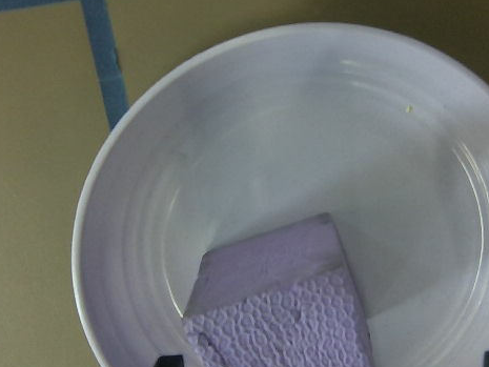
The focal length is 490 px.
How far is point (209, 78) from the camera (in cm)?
18.6
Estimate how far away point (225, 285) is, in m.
0.17
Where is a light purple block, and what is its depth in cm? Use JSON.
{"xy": [276, 322], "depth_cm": 16.0}
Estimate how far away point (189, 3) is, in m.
0.20
